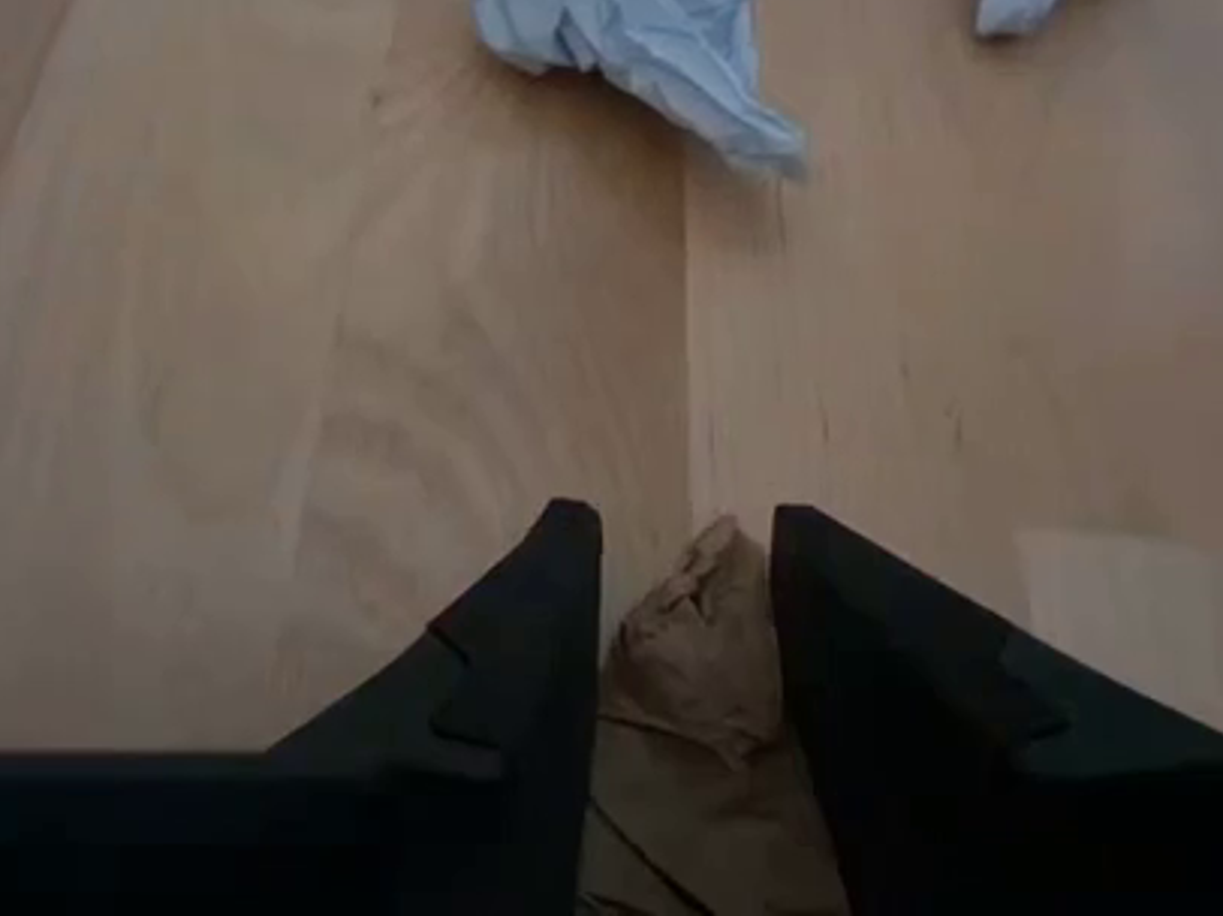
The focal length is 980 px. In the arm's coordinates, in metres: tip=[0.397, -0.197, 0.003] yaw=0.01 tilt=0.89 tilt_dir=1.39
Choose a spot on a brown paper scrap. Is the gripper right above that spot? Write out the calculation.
Brown paper scrap: pixel (694, 661)
Spot straight below the gripper: (687, 558)
Gap right in the image ≈ 0.001 m
Gap up in the image ≈ -0.011 m
Image right, in the arm's axes = (cos(yaw), sin(yaw)) = (cos(0.01), sin(0.01)) = (1.000, 0.010)
Image up, in the arm's axes = (-sin(yaw), cos(yaw)) = (-0.010, 1.000)
Move = gap right * image right + gap up * image up = 0.001 * (1.000, 0.010) + (-0.011) * (-0.010, 1.000) = (0.001, -0.011) m
Goal = tip + move = (0.397, -0.197) + (0.001, -0.011) = (0.398, -0.208) m
Distance to move = sqrt(0.001^2 + (-0.011)^2) = 0.011 m
Lined up (within 0.02 m)? 0.011 < 0.02, so yes
